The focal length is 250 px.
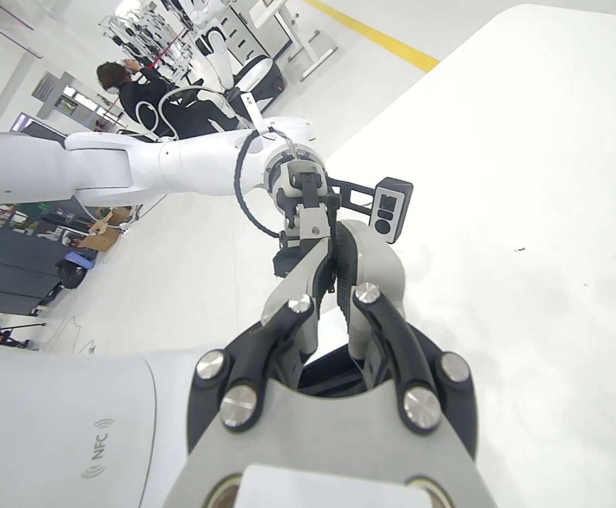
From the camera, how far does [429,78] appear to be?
53.5cm

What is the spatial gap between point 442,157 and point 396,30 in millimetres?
2220

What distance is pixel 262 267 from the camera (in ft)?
5.65

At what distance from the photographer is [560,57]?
1.186 feet

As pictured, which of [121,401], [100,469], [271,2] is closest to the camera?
[100,469]

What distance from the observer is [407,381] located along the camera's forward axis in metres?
0.07

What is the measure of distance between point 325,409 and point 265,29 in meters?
4.15

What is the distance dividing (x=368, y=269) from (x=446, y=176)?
43.8 centimetres

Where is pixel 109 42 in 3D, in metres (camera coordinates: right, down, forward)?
(-3.588, -3.867, 4.529)

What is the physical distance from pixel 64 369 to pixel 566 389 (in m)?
0.52

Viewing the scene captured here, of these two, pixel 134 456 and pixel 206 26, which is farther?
pixel 206 26

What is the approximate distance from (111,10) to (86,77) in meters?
1.23

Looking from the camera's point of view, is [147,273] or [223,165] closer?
[223,165]

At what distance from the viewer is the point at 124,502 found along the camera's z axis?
9.06 inches

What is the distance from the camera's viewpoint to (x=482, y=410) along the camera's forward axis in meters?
0.30

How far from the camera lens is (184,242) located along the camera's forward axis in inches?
103.85

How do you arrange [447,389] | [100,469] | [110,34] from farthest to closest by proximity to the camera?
[110,34] → [100,469] → [447,389]

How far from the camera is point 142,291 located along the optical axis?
278.7 centimetres

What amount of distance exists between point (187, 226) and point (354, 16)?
287.1 cm

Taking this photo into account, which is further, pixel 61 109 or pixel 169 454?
pixel 61 109

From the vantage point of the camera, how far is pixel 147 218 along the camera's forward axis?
3.68 m

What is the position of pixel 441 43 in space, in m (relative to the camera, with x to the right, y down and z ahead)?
(0.911, -1.441, 1.454)

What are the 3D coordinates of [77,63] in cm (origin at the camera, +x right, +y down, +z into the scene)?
(-402.9, -337.8, 447.6)
